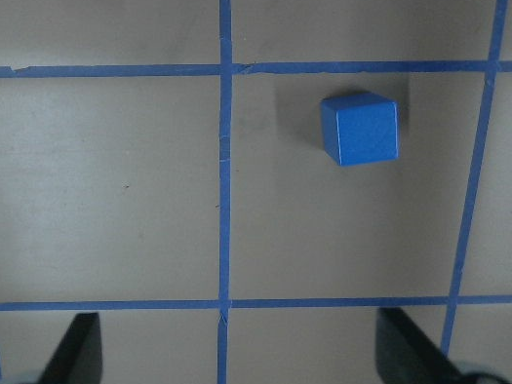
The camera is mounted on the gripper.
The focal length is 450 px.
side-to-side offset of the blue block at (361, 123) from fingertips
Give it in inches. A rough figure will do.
Right 5 inches.
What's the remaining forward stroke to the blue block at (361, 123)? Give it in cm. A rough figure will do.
21 centimetres.
